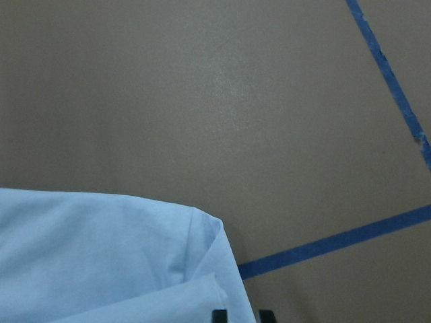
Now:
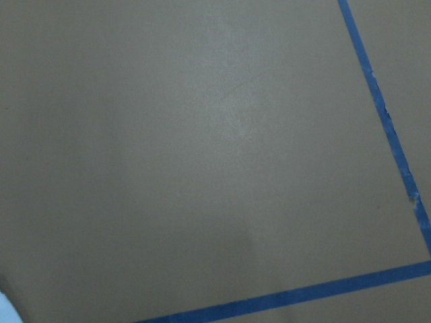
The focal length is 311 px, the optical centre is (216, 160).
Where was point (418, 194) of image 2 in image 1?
[423, 134]
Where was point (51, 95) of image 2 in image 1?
[28, 73]
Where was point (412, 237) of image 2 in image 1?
[422, 178]
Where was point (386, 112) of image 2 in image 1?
[382, 55]
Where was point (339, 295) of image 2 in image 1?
[352, 245]
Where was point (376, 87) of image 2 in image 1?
[369, 31]
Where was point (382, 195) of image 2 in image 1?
[386, 139]
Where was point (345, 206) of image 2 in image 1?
[349, 154]
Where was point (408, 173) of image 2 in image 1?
[411, 115]
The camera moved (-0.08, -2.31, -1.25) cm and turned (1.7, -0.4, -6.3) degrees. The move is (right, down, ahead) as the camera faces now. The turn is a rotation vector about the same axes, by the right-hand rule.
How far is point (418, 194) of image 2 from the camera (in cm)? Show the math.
Same point in image 1: (423, 134)
Lens distortion: small
Without the rotation = (423, 134) rotated by (-1.7, 0.4, 6.3) degrees = (427, 166)
Disparity in y = 166 - 194 = -28 px
Pixels from centre = 166 - 160 = 6 px
Depth = (focal length · move down - pixels from centre · move ahead) / disparity = (311 · (-2.31) - 6 · (-1.25)) / (-28) = (-718.41 - (-7.5)) / (-28) = -710.91 / (-28) = 25.4 cm
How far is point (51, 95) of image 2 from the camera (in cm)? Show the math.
Same point in image 1: (28, 73)
Lens distortion: small
Without the rotation = (28, 73) rotated by (-1.7, 0.4, 6.3) degrees = (43, 64)
Disparity in y = 64 - 95 = -31 px
Pixels from centre = 64 - 160 = -96 px
Depth = (focal length · move down - pixels from centre · move ahead) / disparity = (311 · (-2.31) - (-96) · (-1.25)) / (-31) = (-718.41 - 120) / (-31) = -838.41 / (-31) = 27.0 cm
